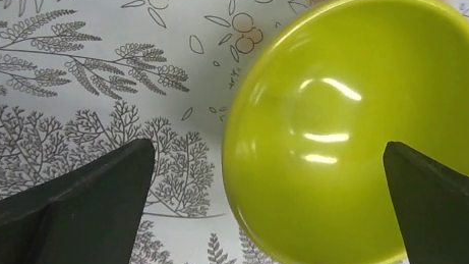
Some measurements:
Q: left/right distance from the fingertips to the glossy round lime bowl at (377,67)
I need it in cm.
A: right by 5 centimetres
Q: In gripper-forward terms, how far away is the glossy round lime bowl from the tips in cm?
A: 4 centimetres
